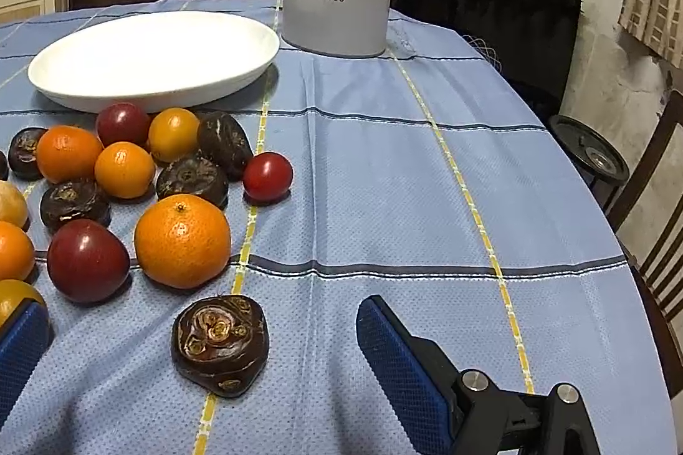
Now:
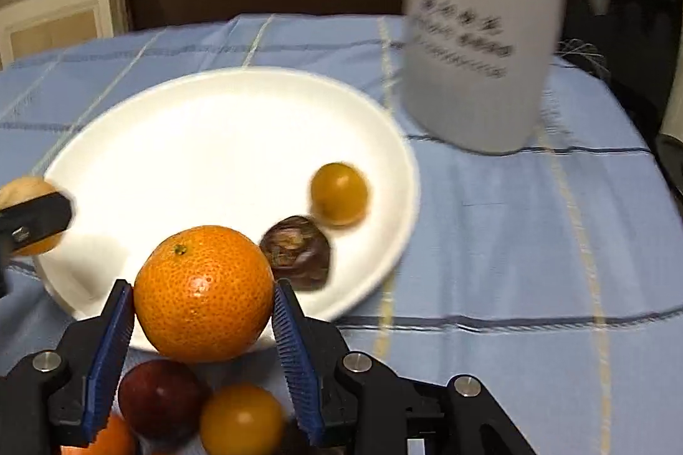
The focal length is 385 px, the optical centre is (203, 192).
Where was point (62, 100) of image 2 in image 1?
[32, 43]
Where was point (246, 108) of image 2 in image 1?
[174, 33]
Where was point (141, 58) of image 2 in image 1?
[93, 19]
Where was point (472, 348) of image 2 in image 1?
[326, 122]
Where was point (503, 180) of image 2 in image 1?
[353, 67]
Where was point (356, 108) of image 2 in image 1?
[246, 25]
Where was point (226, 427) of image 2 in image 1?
[168, 121]
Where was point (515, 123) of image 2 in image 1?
[359, 33]
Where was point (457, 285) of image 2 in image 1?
[313, 99]
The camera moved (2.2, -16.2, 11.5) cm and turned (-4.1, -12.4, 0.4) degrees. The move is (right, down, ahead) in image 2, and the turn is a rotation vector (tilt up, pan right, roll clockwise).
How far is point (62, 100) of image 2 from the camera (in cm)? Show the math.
In image 1: (32, 43)
Lens distortion: too large to triangulate
Depth ≈ 45.1 cm
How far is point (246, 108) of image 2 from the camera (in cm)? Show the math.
In image 1: (174, 33)
Lens distortion: too large to triangulate
Depth ≈ 32.2 cm
